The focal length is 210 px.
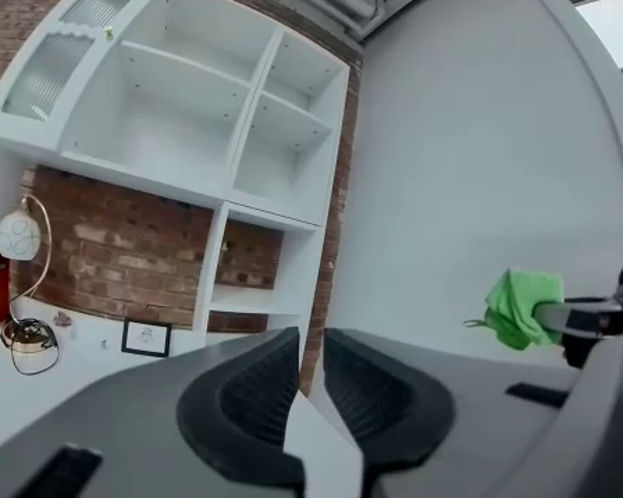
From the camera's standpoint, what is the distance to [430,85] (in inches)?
27.13

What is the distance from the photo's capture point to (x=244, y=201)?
490 mm

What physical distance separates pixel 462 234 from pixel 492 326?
0.464 m

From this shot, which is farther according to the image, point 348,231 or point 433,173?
point 348,231

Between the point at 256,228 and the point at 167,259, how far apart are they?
350 millimetres

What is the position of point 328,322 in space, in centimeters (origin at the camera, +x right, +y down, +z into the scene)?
(8.5, 36.1, 101.7)

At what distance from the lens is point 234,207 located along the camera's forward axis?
48.0cm

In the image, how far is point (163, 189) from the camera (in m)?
0.465

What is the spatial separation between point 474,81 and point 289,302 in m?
1.068

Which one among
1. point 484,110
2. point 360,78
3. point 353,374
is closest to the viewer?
point 353,374

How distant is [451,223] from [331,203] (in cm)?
55.1

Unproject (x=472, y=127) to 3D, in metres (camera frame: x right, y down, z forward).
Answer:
(0.572, -0.415, 0.557)

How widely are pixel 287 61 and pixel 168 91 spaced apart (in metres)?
0.458

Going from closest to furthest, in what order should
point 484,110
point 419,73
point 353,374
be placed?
point 353,374, point 484,110, point 419,73

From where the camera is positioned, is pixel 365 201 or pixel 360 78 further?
pixel 360 78

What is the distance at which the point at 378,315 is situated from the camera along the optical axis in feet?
2.615

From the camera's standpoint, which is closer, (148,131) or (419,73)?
(148,131)

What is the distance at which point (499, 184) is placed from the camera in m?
0.490

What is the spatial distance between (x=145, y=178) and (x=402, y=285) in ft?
2.744

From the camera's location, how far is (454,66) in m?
0.589

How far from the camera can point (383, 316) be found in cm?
78.2

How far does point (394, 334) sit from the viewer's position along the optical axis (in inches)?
28.72

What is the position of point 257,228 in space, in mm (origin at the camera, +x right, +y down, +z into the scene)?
(-214, -79, 820)
